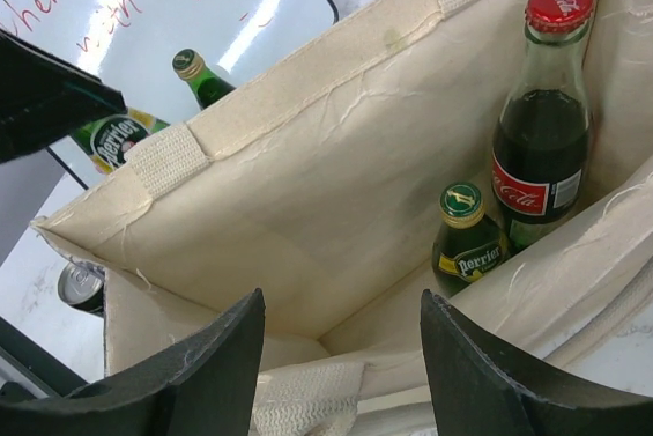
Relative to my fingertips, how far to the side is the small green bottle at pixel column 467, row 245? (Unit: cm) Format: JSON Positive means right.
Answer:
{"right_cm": 8.7}
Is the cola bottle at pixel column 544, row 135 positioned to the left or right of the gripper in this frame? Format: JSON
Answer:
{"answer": "right"}
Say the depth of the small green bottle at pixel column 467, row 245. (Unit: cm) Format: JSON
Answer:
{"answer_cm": 31.7}
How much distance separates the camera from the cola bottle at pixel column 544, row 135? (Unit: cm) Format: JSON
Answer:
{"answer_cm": 26.1}
